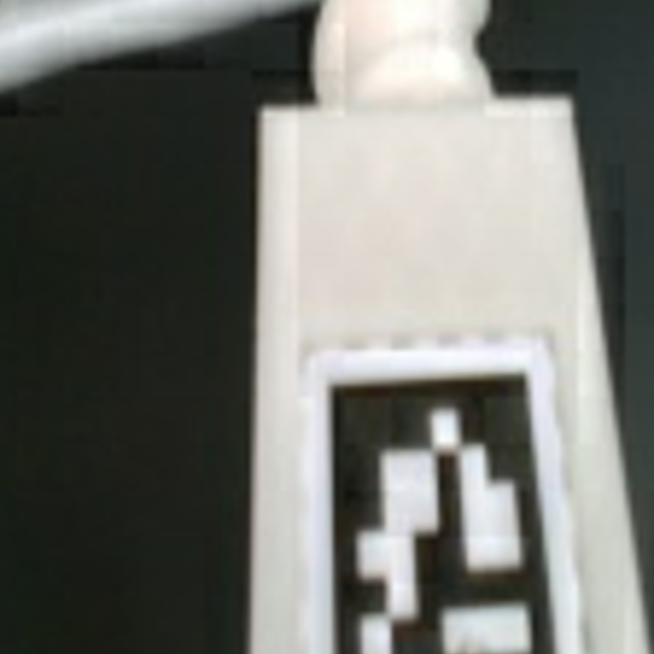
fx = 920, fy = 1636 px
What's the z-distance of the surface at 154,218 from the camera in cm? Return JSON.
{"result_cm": 23.3}
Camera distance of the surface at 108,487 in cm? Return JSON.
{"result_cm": 21.0}
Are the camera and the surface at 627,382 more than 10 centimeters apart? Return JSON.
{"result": true}
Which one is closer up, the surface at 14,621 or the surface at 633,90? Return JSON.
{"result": "surface at 14,621"}
